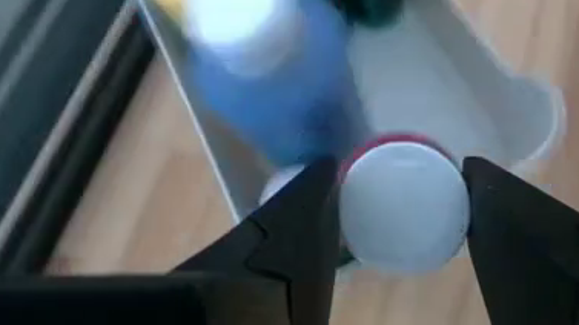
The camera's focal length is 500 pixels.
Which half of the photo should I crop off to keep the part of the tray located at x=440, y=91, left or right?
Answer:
left
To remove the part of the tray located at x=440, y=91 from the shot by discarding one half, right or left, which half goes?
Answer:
right
